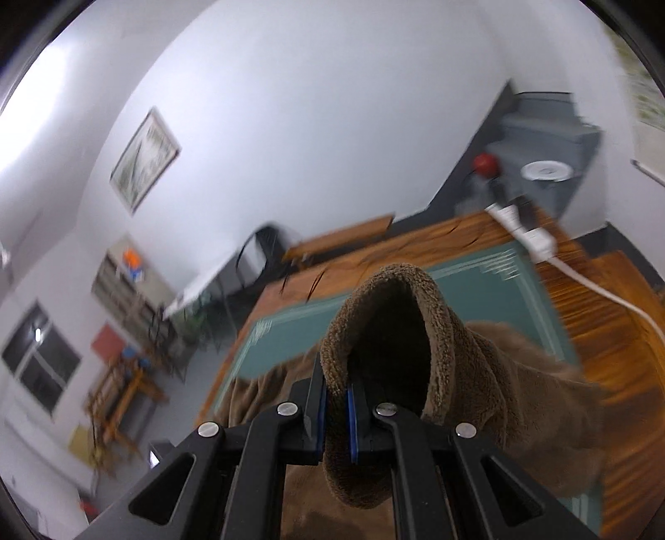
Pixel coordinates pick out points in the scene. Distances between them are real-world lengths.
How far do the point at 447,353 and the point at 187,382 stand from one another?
296.9cm

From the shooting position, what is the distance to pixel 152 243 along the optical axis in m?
2.532

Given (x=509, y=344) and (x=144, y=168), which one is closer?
(x=509, y=344)

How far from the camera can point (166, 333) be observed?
2758mm

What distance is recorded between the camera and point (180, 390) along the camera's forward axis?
7.593 feet

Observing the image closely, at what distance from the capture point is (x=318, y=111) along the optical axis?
1520mm

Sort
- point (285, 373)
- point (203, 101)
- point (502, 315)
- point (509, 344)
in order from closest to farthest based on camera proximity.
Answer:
point (509, 344)
point (502, 315)
point (285, 373)
point (203, 101)

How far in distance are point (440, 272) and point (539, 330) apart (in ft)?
0.886

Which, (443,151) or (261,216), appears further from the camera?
(261,216)

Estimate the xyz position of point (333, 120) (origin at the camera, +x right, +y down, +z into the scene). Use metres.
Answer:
(-0.020, -1.255, 1.553)

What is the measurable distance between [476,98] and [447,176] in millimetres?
698

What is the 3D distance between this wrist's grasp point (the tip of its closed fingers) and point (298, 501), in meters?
0.331

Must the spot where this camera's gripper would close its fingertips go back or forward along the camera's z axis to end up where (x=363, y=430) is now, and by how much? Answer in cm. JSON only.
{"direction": "back", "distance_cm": 6.0}

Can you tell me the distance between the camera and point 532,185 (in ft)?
3.294

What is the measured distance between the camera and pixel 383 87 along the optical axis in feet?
4.379

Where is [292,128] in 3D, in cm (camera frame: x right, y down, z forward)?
(-32.7, -124.3, 162.0)

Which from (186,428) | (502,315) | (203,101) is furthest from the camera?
(186,428)

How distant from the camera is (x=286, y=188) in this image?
1958 millimetres

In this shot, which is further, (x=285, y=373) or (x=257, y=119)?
(x=257, y=119)

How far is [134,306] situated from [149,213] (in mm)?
1464

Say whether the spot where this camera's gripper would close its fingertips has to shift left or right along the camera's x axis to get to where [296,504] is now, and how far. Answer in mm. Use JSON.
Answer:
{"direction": "left", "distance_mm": 62}

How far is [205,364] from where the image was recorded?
8.019 ft

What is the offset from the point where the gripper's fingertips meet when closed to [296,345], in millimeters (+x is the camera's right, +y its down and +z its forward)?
(-99, 93, 492)

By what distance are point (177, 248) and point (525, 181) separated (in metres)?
3.289

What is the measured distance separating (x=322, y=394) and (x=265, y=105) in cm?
210.8

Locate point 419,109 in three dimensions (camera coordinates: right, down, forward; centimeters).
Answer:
(58.6, -129.7, 140.2)

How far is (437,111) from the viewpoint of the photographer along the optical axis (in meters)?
1.380
